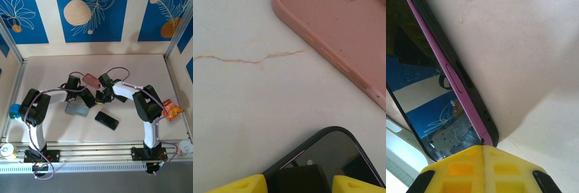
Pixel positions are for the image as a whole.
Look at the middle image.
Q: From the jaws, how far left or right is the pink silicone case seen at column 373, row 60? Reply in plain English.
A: 5.6 cm to the right, more or less.
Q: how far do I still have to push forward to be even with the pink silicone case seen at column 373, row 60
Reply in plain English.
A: I'd say 7.6 cm.
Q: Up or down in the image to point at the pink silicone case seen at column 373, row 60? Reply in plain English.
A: Up.
